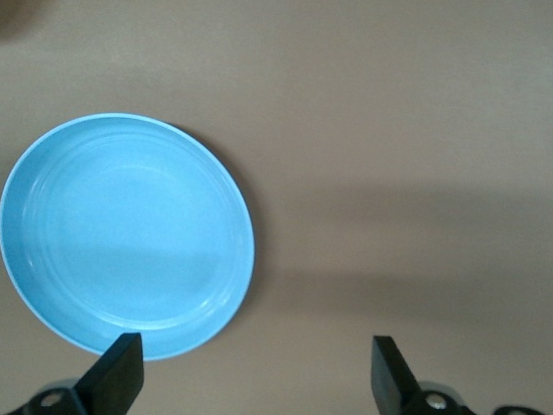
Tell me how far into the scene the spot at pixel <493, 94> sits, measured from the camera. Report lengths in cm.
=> 28.2 centimetres
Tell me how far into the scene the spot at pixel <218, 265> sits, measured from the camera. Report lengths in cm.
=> 31.5 centimetres
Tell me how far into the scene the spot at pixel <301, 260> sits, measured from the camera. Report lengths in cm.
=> 31.9 centimetres
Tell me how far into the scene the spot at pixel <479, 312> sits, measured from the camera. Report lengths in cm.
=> 31.9 centimetres
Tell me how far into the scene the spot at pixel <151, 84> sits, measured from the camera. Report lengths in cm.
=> 29.7 centimetres
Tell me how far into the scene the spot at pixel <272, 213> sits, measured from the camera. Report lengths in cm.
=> 31.2 centimetres
